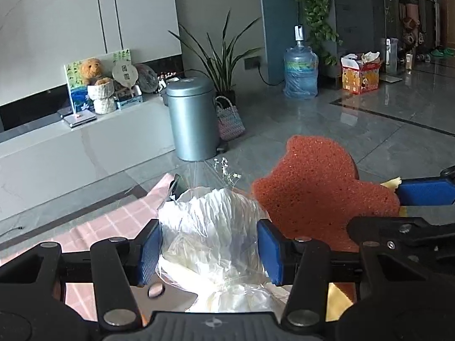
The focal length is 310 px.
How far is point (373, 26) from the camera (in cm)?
264.0
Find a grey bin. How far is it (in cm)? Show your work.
Pixel: (195, 120)
Edges: (188, 78), (201, 160)
Size in the image = √((201 - 188)² + (160 - 78)²) = 83 px
Actual size ≈ 42.5 cm
Distance from the camera = focal length × actual size / size in the image = 310 × 42.5 / 83 = 158.7 cm
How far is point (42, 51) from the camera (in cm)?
138.8
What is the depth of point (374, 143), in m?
1.545
